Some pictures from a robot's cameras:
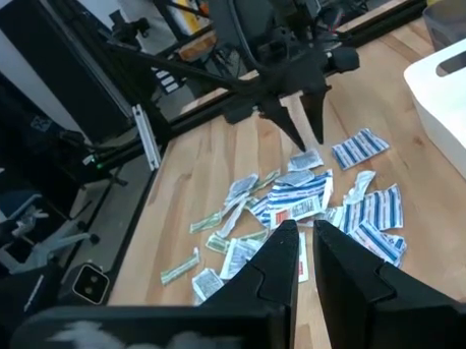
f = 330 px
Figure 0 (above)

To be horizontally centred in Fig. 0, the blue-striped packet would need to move left.
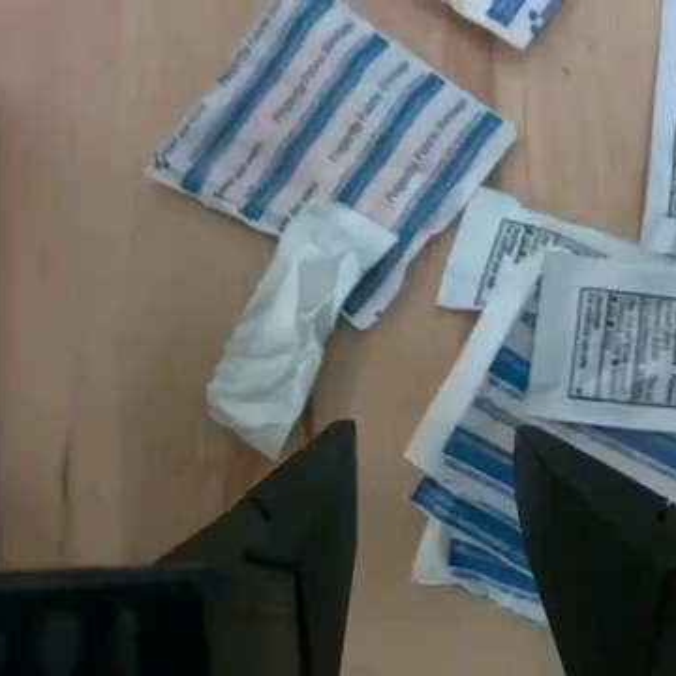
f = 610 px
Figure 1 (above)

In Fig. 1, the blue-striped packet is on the right.
